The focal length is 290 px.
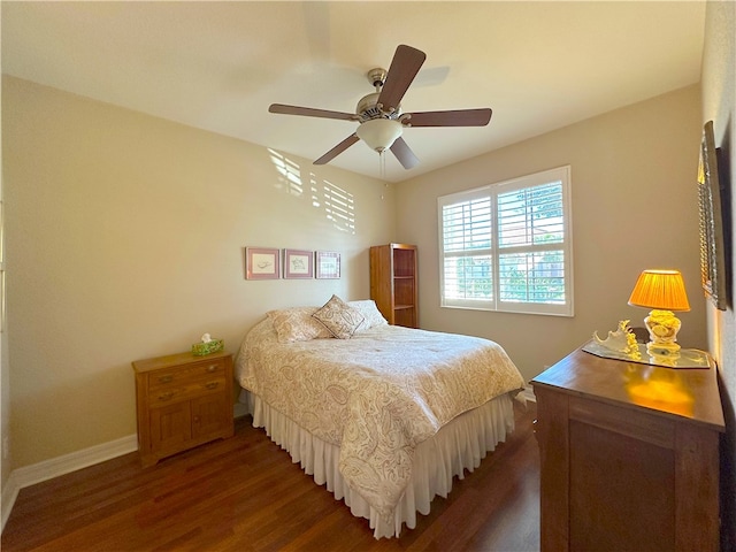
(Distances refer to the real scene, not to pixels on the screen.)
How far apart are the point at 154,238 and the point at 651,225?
4.15m

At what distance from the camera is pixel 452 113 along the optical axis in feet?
5.93

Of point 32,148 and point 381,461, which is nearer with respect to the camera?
point 381,461

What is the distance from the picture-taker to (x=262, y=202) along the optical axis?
3.12 metres

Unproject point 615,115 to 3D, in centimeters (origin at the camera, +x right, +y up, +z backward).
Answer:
(216, 140, -255)

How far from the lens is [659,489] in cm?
101

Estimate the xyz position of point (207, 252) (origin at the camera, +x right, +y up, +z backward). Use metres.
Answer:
(-1.51, 0.22, -2.76)

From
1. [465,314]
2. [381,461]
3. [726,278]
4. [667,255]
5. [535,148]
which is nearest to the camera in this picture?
[726,278]

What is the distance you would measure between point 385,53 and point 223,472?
9.86 ft

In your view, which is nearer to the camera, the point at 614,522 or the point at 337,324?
the point at 614,522

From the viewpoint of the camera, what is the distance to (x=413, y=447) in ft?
5.04

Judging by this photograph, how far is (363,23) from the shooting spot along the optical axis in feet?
5.25

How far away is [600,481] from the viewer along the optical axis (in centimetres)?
112

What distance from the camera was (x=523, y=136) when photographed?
9.89 ft

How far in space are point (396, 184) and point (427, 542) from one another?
4065 millimetres

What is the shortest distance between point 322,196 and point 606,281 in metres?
3.07

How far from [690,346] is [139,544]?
3.82 meters

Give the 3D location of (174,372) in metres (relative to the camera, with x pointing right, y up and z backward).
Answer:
(-1.49, -0.74, -2.25)

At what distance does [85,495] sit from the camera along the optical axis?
1878 millimetres

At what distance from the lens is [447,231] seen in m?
3.83

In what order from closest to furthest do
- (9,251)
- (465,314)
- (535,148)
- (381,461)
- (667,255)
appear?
(381,461) → (9,251) → (667,255) → (535,148) → (465,314)

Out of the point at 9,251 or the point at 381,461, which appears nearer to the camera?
the point at 381,461

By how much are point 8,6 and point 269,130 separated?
158cm
